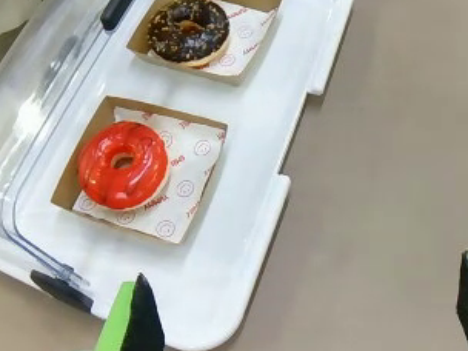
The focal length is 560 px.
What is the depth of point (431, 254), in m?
0.490
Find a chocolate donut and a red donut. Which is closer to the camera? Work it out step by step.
Chocolate donut: pixel (188, 30), depth ~ 61.5 cm
Red donut: pixel (123, 163), depth ~ 53.2 cm
Comparison: 53.2 < 61.5
Closer: red donut
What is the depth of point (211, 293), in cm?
47.7
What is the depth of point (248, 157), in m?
0.546
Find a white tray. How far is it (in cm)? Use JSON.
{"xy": [205, 276], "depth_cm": 48.6}
